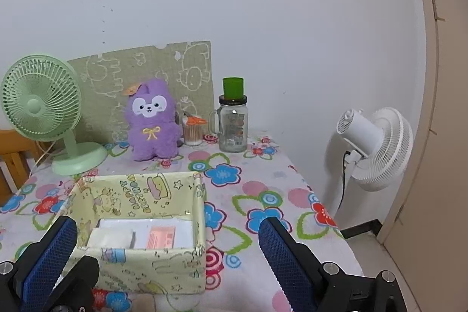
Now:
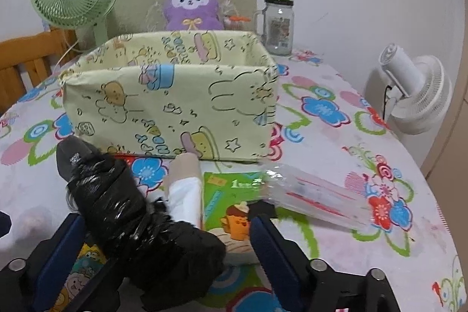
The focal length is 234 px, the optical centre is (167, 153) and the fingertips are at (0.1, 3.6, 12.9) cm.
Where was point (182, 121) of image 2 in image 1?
[136, 278]
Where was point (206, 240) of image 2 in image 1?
out of view
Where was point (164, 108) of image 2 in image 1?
[123, 271]
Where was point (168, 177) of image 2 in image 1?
[132, 311]
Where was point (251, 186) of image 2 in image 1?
out of view
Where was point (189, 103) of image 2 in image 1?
[139, 270]
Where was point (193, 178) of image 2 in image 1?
out of view
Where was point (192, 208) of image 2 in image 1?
out of view
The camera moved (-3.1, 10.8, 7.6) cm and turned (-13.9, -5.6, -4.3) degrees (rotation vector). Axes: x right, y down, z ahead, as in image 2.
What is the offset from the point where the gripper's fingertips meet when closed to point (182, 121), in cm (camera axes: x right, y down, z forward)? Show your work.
Match in image 1: (136, 278)
Lens distortion: too large to triangulate
Depth ≈ 19.8 cm
Right of the camera = (x - centre x) * depth / focal length = (182 - 167) * 19.8 / 234 = 1.3 cm
Down from the camera = (y - centre y) * depth / focal length = (121 - 153) * 19.8 / 234 = -2.7 cm
From the fingertips = (right, down, depth) - fingertips = (1.3, -2.7, 19.8) - (0.1, 3.6, 12.9) = (1.2, -6.3, 6.9) cm
Would closing now pinch that exact spot? no
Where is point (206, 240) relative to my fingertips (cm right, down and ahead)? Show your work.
Match in image 1: out of view, so can't triangulate
Depth ≈ 11.9 cm
Right of the camera ≈ 2.1 cm
Down from the camera ≈ 4.7 cm
From the fingertips = (right, down, depth) - fingertips = (2.1, 4.7, 11.9) - (0.1, 3.6, 12.9) = (2.0, 1.1, -1.0) cm
Would closing now pinch that exact spot? maybe
